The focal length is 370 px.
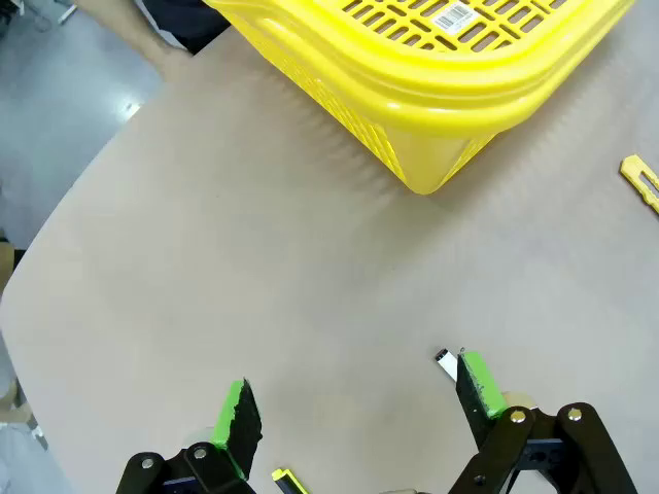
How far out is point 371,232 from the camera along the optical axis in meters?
0.250

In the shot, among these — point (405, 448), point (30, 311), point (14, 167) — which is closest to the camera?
point (405, 448)

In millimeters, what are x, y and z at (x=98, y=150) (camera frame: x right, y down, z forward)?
(-1071, -461, 1464)

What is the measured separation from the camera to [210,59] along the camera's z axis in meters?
0.301

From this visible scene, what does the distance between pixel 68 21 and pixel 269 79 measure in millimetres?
2778

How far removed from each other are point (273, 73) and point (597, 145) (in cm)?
26.7

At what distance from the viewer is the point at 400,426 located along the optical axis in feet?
0.746

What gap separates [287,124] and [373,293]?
0.143m

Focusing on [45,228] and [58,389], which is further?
[45,228]

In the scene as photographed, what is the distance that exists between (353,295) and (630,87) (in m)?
0.298

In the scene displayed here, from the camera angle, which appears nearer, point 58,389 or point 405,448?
point 405,448

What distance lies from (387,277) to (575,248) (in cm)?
13.5

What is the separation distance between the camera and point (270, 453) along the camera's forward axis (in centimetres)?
24.1

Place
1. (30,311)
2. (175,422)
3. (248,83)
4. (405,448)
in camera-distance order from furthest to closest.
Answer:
(30,311) > (248,83) > (175,422) > (405,448)

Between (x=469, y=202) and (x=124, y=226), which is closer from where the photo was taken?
(x=469, y=202)

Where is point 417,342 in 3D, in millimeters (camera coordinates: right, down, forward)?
(58, 60, 234)

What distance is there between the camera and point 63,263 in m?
0.306

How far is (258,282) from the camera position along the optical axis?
26.1 cm

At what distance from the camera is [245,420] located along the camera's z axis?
11.4 cm

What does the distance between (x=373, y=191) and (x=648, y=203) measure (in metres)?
0.216

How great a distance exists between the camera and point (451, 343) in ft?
0.753

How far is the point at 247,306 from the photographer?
260 mm

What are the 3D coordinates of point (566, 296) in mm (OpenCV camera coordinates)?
(162, 32, 217)
